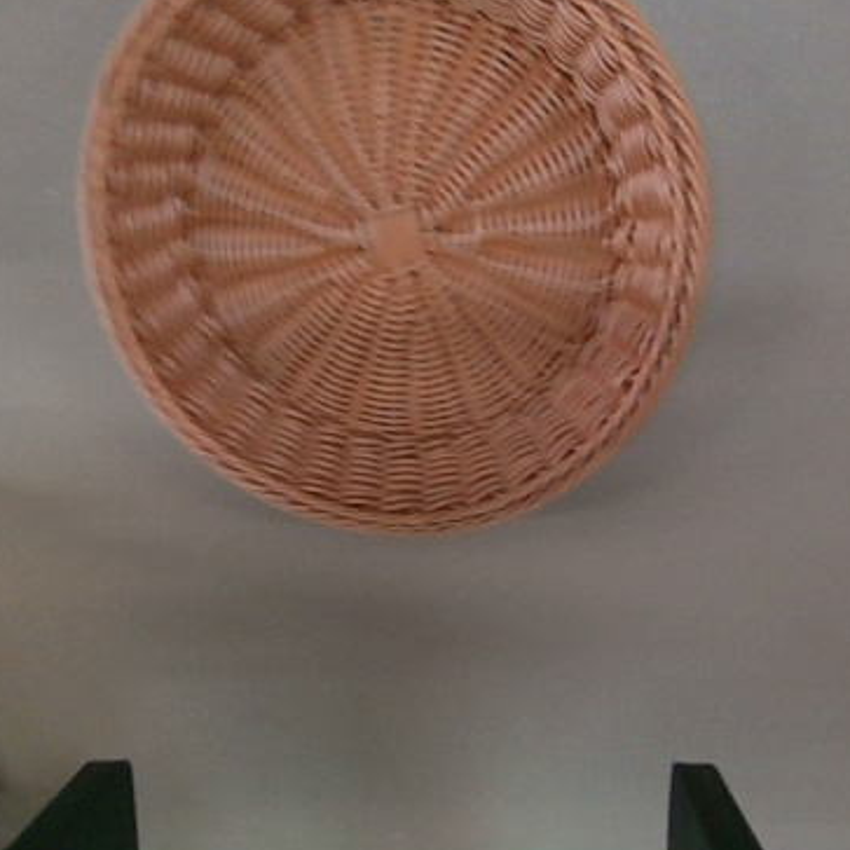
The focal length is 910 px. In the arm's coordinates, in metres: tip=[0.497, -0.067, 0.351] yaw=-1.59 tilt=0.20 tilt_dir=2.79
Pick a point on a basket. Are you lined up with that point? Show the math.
Basket: at (394, 209)
Spot straight below the gripper: (492, 358)
Error right in the image: about -0.049 m
Error up in the image: about 0.076 m
Image right, in the arm's axes = (cos(yaw), sin(yaw)) = (cos(-1.59), sin(-1.59)) = (-0.019, -1.000)
Image up, in the arm's axes = (-sin(yaw), cos(yaw)) = (1.000, -0.019)
Move = error right * image right + error up * image up = -0.049 * (-0.019, -1.000) + 0.076 * (1.000, -0.019) = (0.077, 0.048) m
Goal = tip + move = (0.497, -0.067) + (0.077, 0.048) = (0.574, -0.019) m
Distance to move = sqrt(0.077^2 + 0.048^2) = 0.091 m
Lined up (within 0.02 m)? 0.091 >= 0.02, so no
